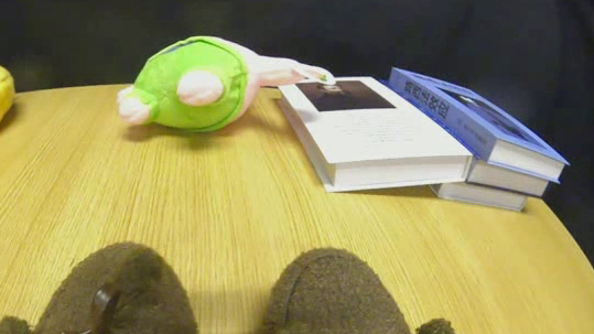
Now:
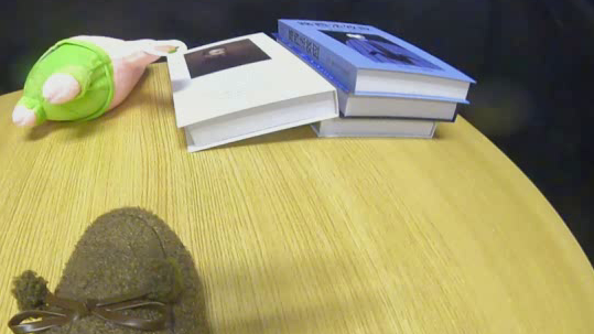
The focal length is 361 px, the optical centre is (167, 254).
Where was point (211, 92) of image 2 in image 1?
[351, 130]
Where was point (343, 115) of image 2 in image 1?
[466, 180]
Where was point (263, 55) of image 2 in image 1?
[386, 102]
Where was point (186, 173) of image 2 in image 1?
[331, 215]
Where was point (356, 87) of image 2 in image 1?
[490, 156]
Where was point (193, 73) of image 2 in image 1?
[317, 106]
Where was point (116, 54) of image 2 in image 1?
[253, 67]
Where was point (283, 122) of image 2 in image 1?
[417, 178]
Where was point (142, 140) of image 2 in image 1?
[270, 168]
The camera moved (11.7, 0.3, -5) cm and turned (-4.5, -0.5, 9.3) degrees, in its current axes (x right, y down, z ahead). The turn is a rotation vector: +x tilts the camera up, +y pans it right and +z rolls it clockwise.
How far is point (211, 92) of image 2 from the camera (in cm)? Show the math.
Match in image 1: (351, 130)
Lens distortion: too large to triangulate
Estimated depth ≈ 35.3 cm
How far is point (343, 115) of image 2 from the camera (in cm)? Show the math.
Match in image 1: (466, 180)
Lens distortion: too large to triangulate
Estimated depth ≈ 31.3 cm
